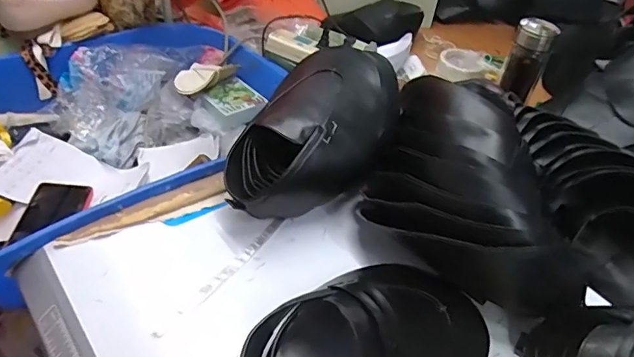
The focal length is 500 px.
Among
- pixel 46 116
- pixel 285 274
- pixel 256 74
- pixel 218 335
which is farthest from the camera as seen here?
pixel 256 74

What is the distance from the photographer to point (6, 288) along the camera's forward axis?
568 mm

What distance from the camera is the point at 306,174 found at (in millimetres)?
578

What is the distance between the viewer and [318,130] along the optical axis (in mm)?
585

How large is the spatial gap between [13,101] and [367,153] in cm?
67.5

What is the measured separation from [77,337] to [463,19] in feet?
4.01

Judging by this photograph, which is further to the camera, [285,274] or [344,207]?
[344,207]

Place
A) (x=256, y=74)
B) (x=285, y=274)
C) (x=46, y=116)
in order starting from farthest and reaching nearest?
(x=256, y=74) → (x=46, y=116) → (x=285, y=274)

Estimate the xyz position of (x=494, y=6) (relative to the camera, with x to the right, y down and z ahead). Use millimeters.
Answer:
(477, -463, 1339)

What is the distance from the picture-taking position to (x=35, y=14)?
0.90 metres

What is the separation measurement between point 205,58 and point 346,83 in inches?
19.75

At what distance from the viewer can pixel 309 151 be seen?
1.881 ft

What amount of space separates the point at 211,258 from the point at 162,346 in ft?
0.38

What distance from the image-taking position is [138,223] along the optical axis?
0.60 meters

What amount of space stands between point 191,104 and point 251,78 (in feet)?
0.46

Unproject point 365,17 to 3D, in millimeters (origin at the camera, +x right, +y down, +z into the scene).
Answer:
(108, -361, 1121)

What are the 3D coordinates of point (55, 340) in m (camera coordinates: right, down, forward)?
(-0.258, 0.160, 0.493)

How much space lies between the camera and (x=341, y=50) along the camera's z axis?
0.68 m

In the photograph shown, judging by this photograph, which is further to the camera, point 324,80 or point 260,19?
point 260,19

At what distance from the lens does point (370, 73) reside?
641 millimetres

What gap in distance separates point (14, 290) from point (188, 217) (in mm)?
211

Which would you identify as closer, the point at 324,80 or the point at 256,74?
the point at 324,80

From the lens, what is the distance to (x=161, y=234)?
0.59 metres
